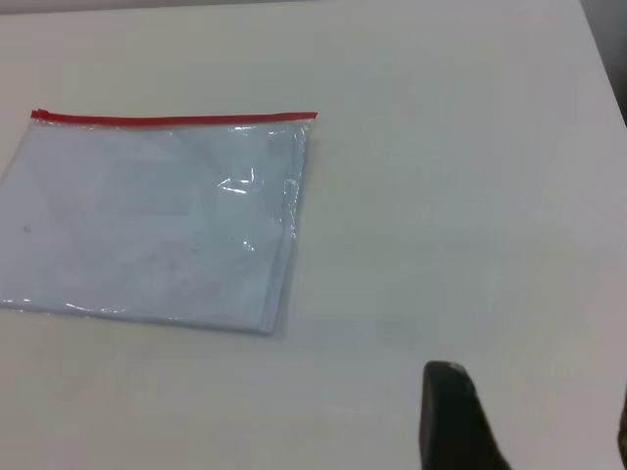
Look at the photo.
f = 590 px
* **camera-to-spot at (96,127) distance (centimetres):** 66.1
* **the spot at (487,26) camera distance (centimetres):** 70.2
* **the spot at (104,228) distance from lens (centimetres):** 58.7
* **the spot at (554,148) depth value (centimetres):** 59.8
